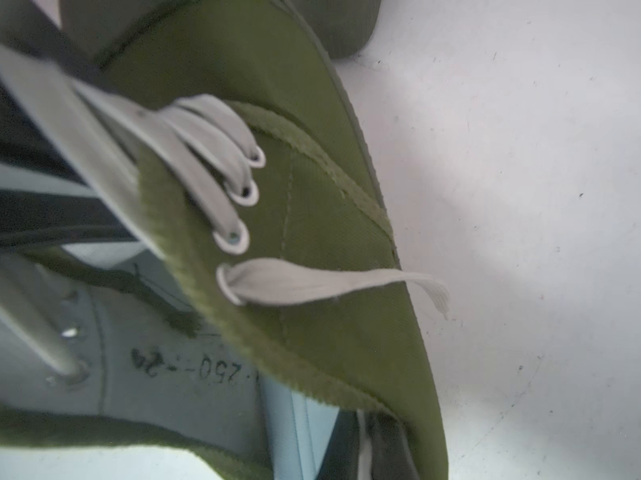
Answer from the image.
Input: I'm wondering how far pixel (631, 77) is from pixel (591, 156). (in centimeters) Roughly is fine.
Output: 7 cm
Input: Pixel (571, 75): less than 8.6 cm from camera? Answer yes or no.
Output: No
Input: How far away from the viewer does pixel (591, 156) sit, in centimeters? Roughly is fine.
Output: 18 cm
